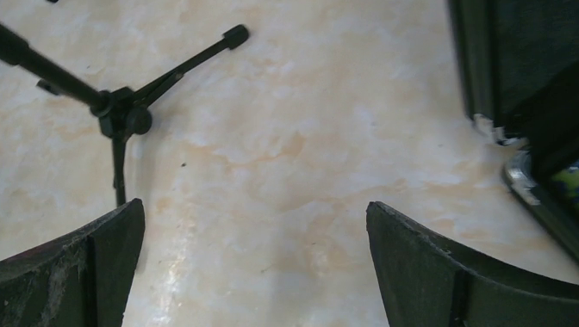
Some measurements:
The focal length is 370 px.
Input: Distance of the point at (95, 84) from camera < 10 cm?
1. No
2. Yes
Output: 1.
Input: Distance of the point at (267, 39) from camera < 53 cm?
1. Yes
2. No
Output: 1.
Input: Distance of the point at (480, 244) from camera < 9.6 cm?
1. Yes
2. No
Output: 2.
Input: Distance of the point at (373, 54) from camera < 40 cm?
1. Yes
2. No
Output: 1.
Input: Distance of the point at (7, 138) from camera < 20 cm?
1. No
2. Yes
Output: 1.
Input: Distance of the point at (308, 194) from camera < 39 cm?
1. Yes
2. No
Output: 1.
